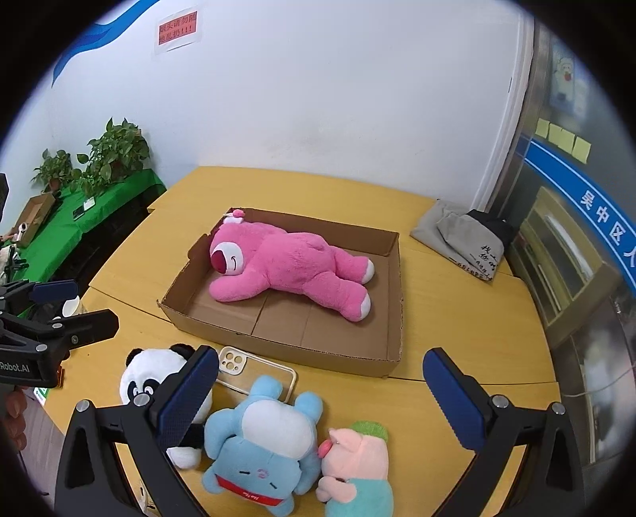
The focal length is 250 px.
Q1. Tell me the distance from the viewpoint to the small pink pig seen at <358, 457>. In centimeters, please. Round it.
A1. The small pink pig seen at <358, 457> has a depth from the camera of 25 cm.

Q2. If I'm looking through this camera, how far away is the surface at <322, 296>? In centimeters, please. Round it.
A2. The distance from the camera to the surface at <322, 296> is 47 cm.

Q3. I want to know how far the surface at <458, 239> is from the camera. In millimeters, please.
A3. From the viewpoint of this photo, the surface at <458, 239> is 683 mm away.

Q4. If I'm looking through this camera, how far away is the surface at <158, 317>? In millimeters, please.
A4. The surface at <158, 317> appears at a camera distance of 465 mm.

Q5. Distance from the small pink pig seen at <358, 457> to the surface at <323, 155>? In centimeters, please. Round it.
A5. The vector from the surface at <323, 155> to the small pink pig seen at <358, 457> has a length of 99 cm.

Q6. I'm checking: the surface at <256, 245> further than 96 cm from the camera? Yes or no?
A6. no

